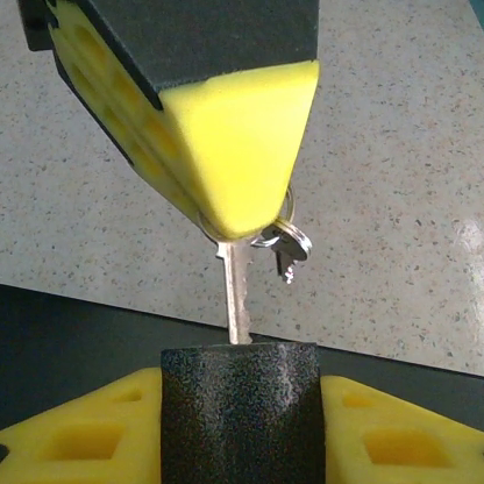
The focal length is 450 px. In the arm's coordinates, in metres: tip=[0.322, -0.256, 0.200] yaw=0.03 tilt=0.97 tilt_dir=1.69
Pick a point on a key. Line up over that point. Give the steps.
Key: at (235, 290)
Where the gripper would land: (243, 403)
Gap right in the image: about -0.002 m
Gap up in the image: about 0.023 m
Image right, in the arm's axes = (cos(yaw), sin(yaw)) = (cos(0.03), sin(0.03)) = (1.000, 0.030)
Image up, in the arm's axes = (-sin(yaw), cos(yaw)) = (-0.030, 1.000)
Move = gap right * image right + gap up * image up = -0.002 * (1.000, 0.030) + 0.023 * (-0.030, 1.000) = (-0.003, 0.023) m
New position = tip + move = (0.322, -0.256) + (-0.003, 0.023) = (0.319, -0.233) m
Distance to move = sqrt((-0.003)^2 + 0.023^2) = 0.023 m
Lined up to begin with (within 0.02 m)? 0.023 >= 0.02, so no
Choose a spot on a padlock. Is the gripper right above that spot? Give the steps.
Padlock: at (237, 418)
Where the gripper would land: (243, 403)
Gap right in the image: about 0.000 m
Gap up in the image: about -0.004 m
Image right, in the arm's axes = (cos(yaw), sin(yaw)) = (cos(0.03), sin(0.03)) = (1.000, 0.030)
Image up, in the arm's axes = (-sin(yaw), cos(yaw)) = (-0.030, 1.000)
Move = gap right * image right + gap up * image up = 0.000 * (1.000, 0.030) + (-0.004) * (-0.030, 1.000) = (0.000, -0.004) m
New position = tip + move = (0.322, -0.256) + (0.000, -0.004) = (0.322, -0.260) m
Distance to move = sqrt(0.000^2 + (-0.004)^2) = 0.004 m
Lined up (within 0.02 m)? 0.004 < 0.02, so yes
